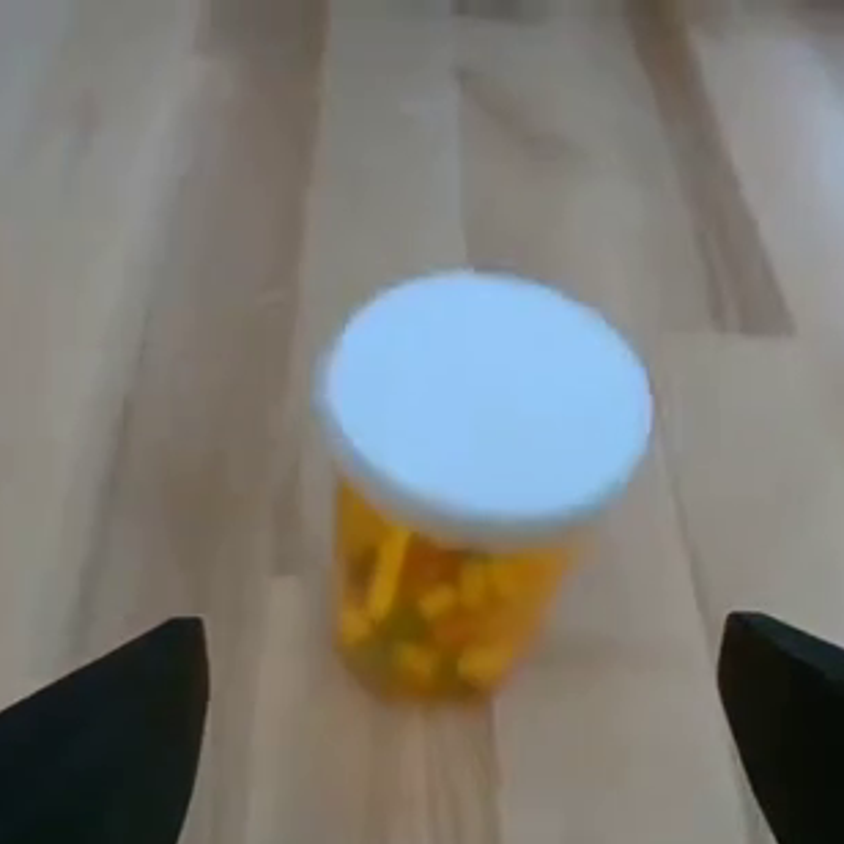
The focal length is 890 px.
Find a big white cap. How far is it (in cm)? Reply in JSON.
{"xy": [480, 393], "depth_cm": 12.1}
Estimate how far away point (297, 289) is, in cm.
22.7
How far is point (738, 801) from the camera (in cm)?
16.0
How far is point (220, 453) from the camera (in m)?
0.195
